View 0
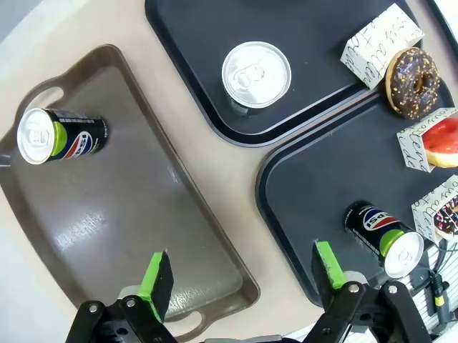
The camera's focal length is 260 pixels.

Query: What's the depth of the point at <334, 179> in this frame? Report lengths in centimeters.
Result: 31.3 centimetres
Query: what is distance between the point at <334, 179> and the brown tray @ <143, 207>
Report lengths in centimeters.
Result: 24.6 centimetres
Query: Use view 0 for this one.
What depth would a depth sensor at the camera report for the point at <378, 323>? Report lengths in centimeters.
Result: 7.9 centimetres
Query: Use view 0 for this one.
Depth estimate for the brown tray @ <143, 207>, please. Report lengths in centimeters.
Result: 32.1 centimetres
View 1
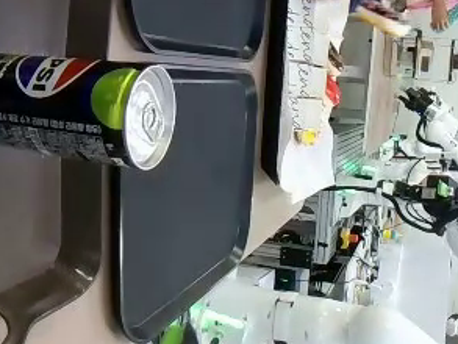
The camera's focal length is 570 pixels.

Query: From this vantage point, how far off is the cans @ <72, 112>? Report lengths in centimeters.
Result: 26.7 centimetres
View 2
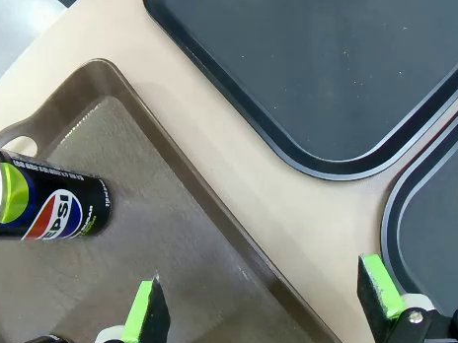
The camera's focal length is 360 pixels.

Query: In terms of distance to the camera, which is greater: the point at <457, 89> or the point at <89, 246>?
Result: The point at <89, 246>
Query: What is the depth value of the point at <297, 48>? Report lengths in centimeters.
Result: 24.9 centimetres
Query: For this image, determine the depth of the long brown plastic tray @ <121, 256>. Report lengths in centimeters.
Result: 25.9 centimetres
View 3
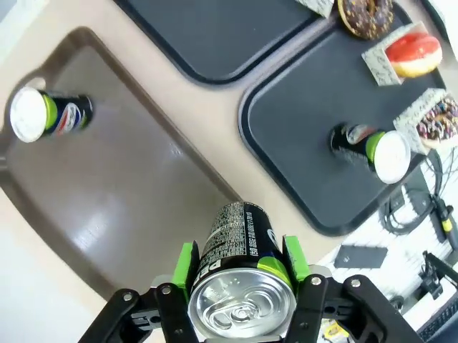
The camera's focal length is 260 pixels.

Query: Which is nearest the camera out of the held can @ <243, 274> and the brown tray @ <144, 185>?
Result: The held can
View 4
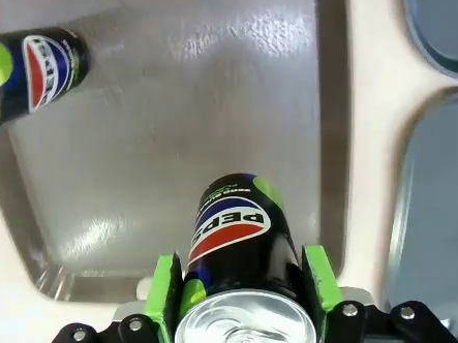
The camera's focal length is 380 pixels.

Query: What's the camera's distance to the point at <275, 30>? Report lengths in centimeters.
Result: 24.4 centimetres
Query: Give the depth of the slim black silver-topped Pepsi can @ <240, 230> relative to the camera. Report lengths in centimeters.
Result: 14.8 centimetres
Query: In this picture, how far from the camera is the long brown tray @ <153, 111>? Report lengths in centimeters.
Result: 26.9 centimetres
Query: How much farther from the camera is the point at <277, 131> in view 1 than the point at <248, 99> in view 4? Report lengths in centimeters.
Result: 58.1 centimetres
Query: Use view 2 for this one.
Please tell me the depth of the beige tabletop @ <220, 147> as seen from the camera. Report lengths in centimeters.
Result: 25.5 centimetres
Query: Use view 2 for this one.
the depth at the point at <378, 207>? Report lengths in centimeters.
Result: 22.8 centimetres
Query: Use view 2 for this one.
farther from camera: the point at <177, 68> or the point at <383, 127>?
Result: The point at <177, 68>
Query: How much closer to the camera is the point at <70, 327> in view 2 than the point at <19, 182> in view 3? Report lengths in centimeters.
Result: 6.6 centimetres
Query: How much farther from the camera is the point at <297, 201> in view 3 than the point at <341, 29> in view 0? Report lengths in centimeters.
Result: 7.9 centimetres
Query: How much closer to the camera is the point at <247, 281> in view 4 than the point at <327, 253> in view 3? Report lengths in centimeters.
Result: 27.5 centimetres
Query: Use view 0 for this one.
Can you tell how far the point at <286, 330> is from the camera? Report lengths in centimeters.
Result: 35.9 centimetres
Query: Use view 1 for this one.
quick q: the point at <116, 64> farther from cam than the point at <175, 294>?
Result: No
